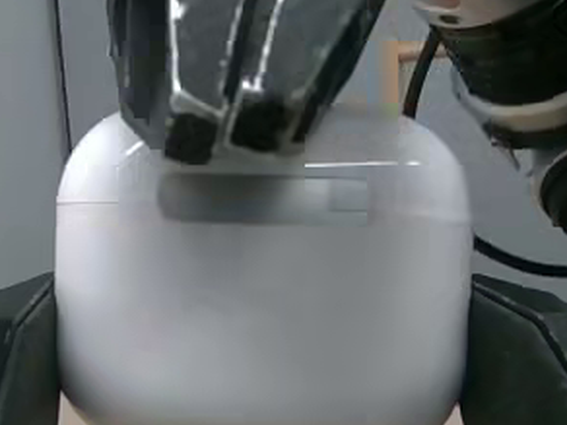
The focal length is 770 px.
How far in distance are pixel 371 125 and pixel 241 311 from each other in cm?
2.6

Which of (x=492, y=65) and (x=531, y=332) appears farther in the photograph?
(x=492, y=65)

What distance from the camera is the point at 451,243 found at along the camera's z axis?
90mm

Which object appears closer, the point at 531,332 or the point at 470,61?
the point at 531,332

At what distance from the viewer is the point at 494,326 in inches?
3.47

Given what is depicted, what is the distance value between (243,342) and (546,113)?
22.3cm

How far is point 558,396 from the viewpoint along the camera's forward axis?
0.07 meters

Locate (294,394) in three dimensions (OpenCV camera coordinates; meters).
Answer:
(0.001, 0.021, 0.086)

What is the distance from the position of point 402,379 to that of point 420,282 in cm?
1.1

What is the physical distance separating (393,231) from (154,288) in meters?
0.03

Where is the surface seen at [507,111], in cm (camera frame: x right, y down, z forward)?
(7.9, -3.6, 28.7)

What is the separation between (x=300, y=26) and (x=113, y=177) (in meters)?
0.03

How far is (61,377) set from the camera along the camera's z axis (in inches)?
3.57

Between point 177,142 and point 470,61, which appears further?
point 470,61

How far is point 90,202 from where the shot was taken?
85 millimetres

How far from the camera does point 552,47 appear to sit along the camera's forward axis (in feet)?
0.86

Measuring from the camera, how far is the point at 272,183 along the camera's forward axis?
8.5 cm

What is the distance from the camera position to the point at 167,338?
8.5 cm

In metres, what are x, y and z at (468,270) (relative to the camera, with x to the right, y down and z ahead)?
(0.021, 0.007, 0.093)

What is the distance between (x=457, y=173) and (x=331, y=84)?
2.6cm

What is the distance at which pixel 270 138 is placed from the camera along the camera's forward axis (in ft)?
0.23
